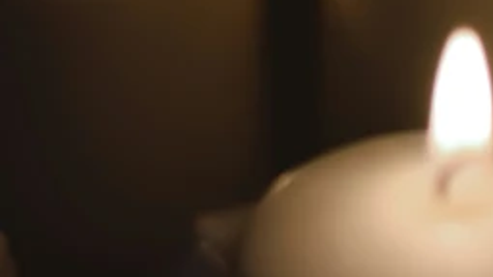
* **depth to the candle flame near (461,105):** 0.628 m
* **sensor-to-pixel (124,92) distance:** 0.743 m
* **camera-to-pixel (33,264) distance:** 0.754 m
